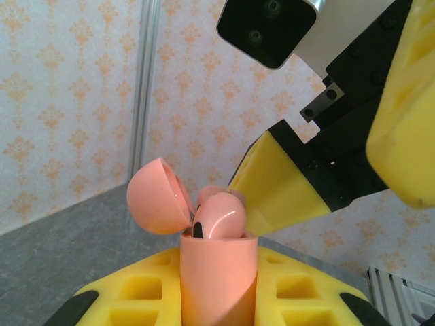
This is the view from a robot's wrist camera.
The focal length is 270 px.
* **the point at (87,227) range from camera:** 60 cm
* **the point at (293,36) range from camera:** 13 cm
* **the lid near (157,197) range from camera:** 7 cm
